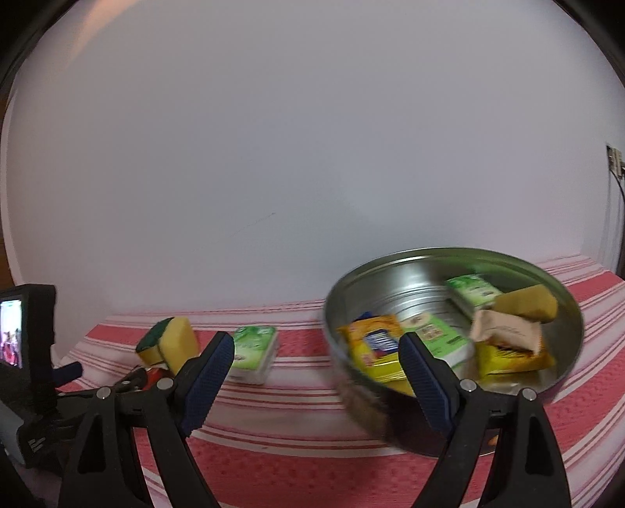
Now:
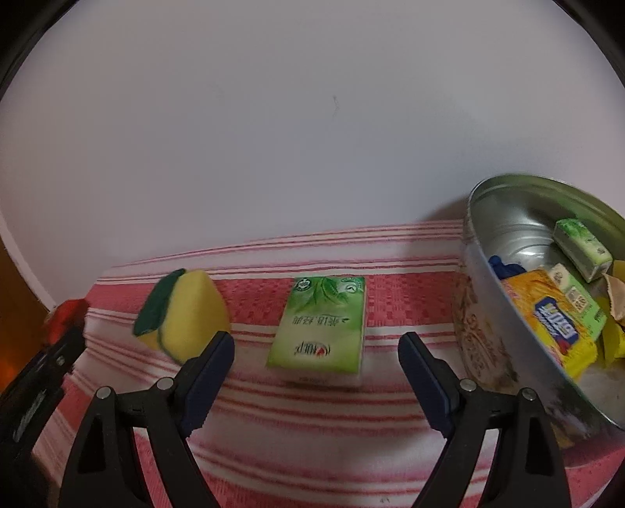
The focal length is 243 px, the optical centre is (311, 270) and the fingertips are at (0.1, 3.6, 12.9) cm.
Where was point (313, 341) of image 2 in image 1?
[238, 354]
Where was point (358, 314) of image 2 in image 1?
[266, 344]
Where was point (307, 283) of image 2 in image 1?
[242, 329]
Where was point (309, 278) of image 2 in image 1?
[244, 327]
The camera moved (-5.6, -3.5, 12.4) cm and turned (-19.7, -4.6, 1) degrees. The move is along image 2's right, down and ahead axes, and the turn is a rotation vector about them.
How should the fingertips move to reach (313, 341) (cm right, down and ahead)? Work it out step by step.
Match in image 1: (238, 354)
Lens distortion: too large to triangulate
Depth by eye ~ 13.0 cm
Right of the camera = (x - centre x) * depth / focal length = (313 - 311) * 13.0 / 243 = 0.1 cm
Down from the camera = (y - centre y) * depth / focal length = (341 - 270) * 13.0 / 243 = 3.8 cm
Offset = (right, down, depth) - fingertips = (0.1, 3.8, 13.0) - (0.1, 3.6, 12.9) = (0.0, 0.2, 0.1) cm
Between the fingers? yes
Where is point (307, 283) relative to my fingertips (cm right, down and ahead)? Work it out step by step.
Match in image 1: (242, 329)
Lens distortion: too large to triangulate
Depth by eye ~ 16.4 cm
Right of the camera = (x - centre x) * depth / focal length = (307 - 311) * 16.4 / 243 = -0.3 cm
Down from the camera = (y - centre y) * depth / focal length = (283 - 270) * 16.4 / 243 = 0.9 cm
Offset = (right, down, depth) - fingertips = (-0.3, 0.9, 16.4) - (0.1, 3.6, 12.9) = (-0.4, -2.7, 3.5) cm
Between the fingers? no
